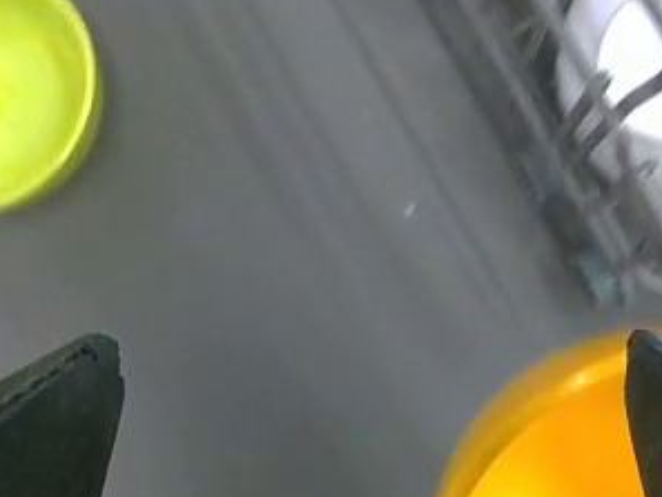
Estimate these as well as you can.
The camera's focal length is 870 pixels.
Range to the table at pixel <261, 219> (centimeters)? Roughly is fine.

42 cm or so.

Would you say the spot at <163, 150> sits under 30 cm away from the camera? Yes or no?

No

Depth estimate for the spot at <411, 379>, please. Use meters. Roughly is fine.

The camera is 0.40 m from the spot at <411, 379>.

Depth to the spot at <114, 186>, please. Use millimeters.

428 mm, roughly.

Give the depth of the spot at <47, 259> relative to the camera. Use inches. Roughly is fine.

17 in.

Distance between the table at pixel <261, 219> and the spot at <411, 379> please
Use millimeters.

approx 103 mm

